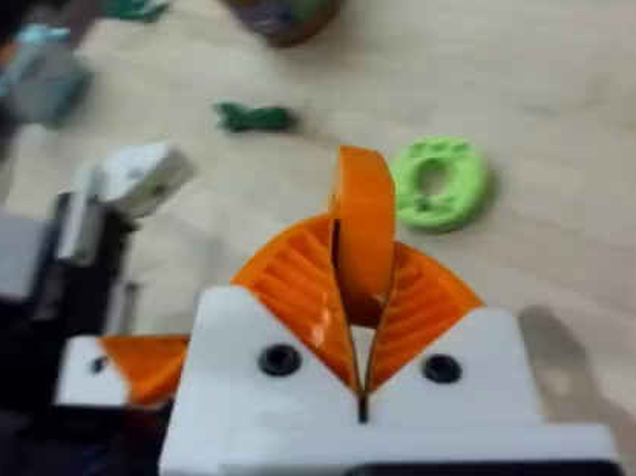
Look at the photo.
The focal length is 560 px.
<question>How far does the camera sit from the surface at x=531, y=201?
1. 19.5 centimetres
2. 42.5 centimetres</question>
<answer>2.</answer>
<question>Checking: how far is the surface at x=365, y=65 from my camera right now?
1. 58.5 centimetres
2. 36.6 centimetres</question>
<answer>1.</answer>
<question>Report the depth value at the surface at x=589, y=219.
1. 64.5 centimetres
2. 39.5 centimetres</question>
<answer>2.</answer>
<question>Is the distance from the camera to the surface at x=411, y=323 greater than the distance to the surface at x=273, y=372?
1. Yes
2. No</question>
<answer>1.</answer>
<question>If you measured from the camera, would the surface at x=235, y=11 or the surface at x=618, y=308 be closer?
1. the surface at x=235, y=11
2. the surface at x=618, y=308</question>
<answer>2.</answer>
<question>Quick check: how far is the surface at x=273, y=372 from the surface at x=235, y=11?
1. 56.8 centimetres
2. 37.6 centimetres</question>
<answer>1.</answer>
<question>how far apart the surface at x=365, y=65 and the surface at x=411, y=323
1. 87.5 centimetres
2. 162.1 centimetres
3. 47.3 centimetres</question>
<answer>3.</answer>
